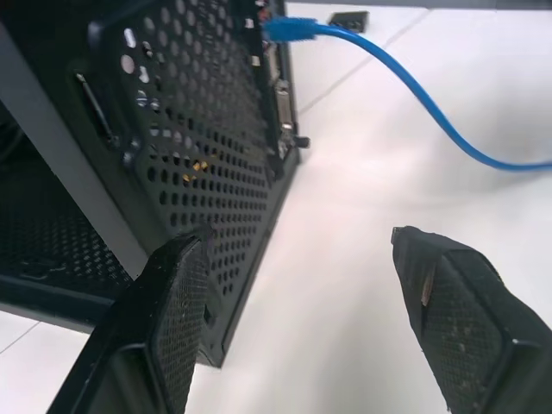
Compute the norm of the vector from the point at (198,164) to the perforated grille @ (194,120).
18 mm
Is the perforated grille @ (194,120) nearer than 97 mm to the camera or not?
no
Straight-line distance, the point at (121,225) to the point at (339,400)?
128 mm
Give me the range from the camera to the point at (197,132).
137 mm
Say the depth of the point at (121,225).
102 mm
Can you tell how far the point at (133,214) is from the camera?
104 mm
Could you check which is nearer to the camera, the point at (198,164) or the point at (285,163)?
the point at (198,164)
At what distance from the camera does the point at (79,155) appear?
86 mm
